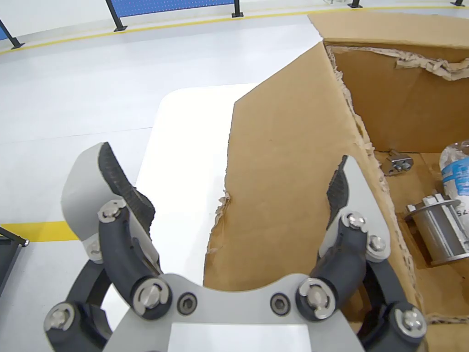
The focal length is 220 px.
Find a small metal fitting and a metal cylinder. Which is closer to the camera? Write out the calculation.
Small metal fitting: at (396, 162), depth ~ 28.5 cm
Metal cylinder: at (441, 227), depth ~ 20.5 cm
Compare the depths: 20.5 < 28.5
Answer: metal cylinder
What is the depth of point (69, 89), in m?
1.815
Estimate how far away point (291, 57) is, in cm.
189.6
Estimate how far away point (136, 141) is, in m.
1.375
